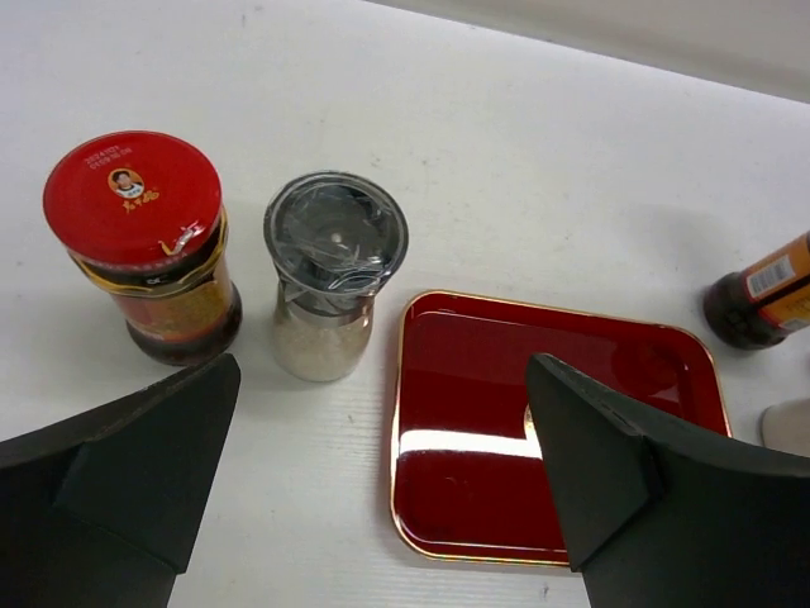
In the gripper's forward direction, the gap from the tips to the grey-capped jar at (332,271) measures six centimetres.
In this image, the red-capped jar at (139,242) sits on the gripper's left.
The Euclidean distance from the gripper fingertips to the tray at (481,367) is twenty centimetres.
